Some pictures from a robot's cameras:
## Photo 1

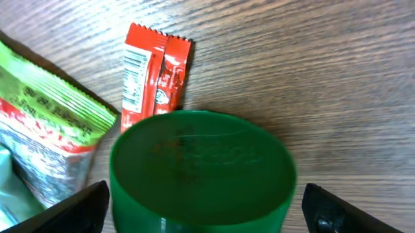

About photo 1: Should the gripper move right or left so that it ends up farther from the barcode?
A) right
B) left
A) right
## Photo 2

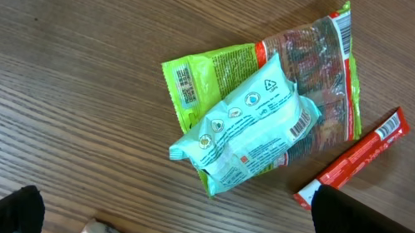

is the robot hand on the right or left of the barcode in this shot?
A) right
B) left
B) left
